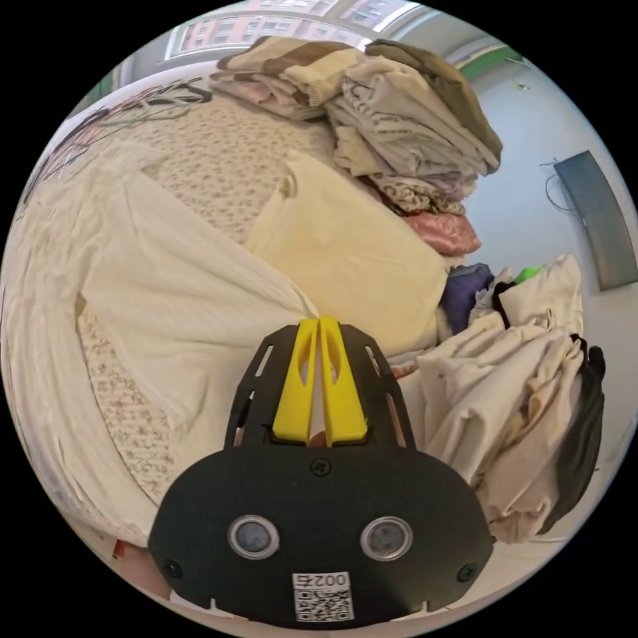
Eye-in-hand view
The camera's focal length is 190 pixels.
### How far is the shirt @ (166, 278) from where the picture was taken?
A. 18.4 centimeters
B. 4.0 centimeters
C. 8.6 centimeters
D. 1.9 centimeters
A

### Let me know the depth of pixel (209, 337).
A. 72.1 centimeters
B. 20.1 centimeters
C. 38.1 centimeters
B

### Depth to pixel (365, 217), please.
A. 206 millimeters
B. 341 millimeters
A

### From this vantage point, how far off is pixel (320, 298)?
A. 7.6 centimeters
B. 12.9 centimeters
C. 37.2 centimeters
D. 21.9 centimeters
D

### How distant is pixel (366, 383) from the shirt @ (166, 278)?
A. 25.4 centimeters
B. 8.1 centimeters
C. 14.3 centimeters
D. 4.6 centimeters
A

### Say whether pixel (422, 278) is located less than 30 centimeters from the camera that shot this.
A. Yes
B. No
A

